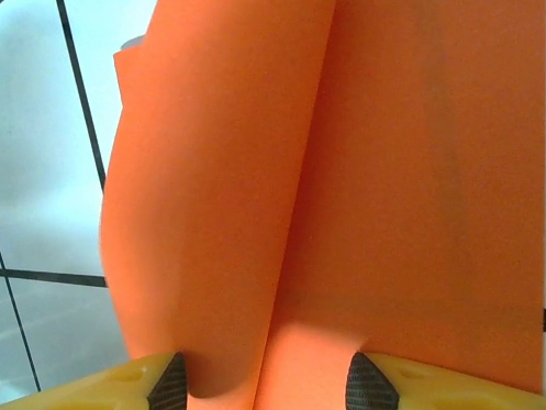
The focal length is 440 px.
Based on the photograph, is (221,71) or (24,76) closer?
(221,71)

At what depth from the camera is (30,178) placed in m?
0.159

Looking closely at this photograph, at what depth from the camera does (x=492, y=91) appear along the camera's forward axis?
6.5 cm

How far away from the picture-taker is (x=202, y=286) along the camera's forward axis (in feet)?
0.288

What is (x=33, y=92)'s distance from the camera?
144 mm

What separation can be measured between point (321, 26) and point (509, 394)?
0.067m

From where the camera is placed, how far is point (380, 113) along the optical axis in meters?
0.076

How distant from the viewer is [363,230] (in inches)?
3.28

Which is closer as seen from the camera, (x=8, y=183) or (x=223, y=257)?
(x=223, y=257)

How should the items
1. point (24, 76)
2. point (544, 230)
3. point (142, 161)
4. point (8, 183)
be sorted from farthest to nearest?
point (8, 183) > point (24, 76) > point (142, 161) > point (544, 230)

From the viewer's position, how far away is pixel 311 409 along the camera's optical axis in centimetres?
10.2

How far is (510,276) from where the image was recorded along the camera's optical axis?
0.229 feet

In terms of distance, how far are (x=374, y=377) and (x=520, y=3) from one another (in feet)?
0.213

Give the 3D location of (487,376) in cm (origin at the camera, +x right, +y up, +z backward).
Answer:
(3.7, -3.0, -7.5)

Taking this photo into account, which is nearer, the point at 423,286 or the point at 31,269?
the point at 423,286

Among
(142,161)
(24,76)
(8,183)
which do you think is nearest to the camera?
(142,161)

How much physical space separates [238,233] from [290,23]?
3.8 cm

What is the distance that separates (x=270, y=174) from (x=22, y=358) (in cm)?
19.7

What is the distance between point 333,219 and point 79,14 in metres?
0.092

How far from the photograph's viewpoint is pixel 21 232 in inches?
6.89

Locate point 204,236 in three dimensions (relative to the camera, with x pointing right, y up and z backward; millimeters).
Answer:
(-13, -6, -84)

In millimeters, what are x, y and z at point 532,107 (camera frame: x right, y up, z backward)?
(37, 14, -63)

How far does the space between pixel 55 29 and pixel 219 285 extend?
0.096 meters
